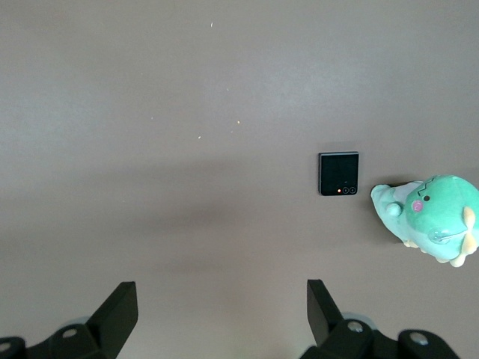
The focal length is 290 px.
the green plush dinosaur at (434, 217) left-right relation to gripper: right
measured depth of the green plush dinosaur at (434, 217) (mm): 406
